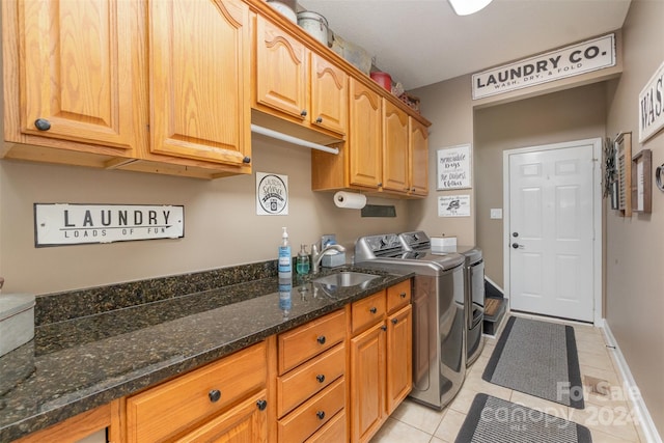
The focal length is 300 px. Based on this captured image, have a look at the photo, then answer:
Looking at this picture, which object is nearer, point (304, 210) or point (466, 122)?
point (304, 210)

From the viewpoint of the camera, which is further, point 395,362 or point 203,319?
point 395,362

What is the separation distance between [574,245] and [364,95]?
2.92 m

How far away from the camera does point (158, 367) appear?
70 cm

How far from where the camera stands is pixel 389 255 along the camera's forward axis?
2.34 metres

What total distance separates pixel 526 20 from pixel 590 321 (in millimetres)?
3034

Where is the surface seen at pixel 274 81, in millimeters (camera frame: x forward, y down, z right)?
(1404, -659, -271)

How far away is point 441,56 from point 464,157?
93cm

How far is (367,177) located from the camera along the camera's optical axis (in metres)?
2.07

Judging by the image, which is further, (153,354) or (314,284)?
(314,284)

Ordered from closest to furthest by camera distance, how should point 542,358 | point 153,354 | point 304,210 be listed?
1. point 153,354
2. point 304,210
3. point 542,358

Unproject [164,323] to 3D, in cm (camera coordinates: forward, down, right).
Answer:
(100, 34, -56)

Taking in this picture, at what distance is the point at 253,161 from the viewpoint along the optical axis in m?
1.67

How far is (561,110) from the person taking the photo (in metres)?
3.29

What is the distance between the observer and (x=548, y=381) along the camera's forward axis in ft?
7.00

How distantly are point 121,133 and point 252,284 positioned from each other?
90 centimetres

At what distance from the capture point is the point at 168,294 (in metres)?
1.30

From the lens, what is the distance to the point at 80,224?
109 cm

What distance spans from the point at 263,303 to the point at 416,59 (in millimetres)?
2465

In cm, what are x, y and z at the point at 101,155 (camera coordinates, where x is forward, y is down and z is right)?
(93, -21, -72)

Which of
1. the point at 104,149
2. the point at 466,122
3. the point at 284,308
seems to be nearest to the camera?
the point at 104,149

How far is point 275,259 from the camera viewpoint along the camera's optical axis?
1788 mm

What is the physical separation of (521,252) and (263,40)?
3569 millimetres
